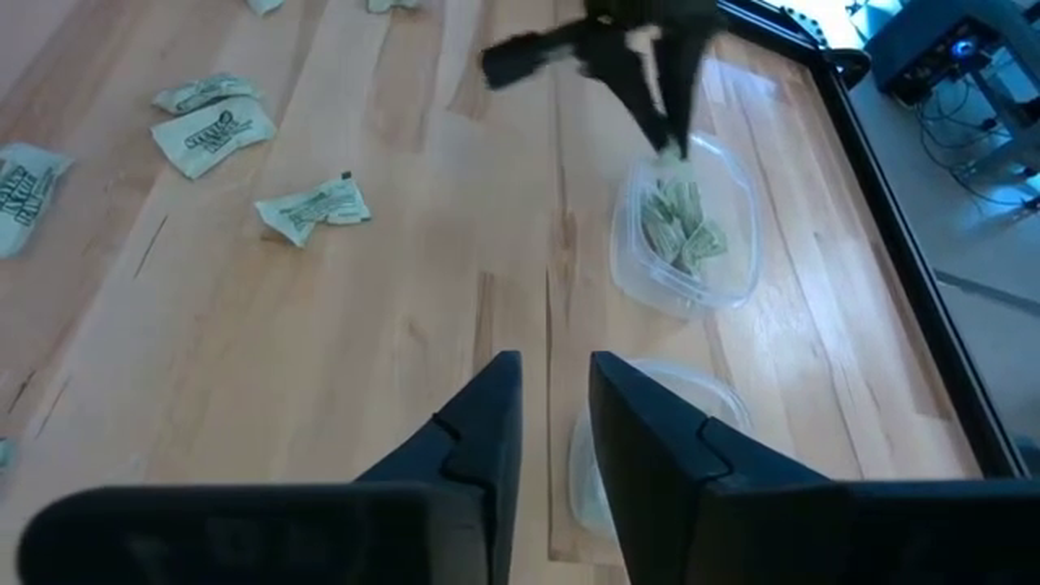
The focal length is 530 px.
**Question:** Panning which way, left or right, would bring the container at (680, 293) through the centre of the view before it exits?
**Answer:** Right

**Question:** Starting at the middle of the photo, does the path to the container at (680, 293) head towards or away from the right border?
**Answer:** Towards

